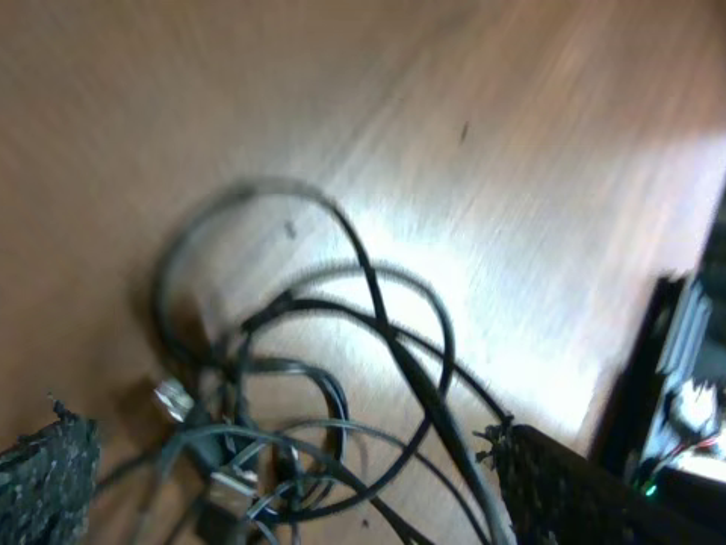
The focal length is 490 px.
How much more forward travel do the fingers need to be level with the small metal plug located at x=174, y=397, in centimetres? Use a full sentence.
Looking down the gripper's axis, the fingertips are behind the small metal plug located at x=174, y=397 by 7.5 centimetres.
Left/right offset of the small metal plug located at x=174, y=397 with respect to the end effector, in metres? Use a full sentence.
The left/right displacement of the small metal plug located at x=174, y=397 relative to the tool tip is 0.050 metres left.
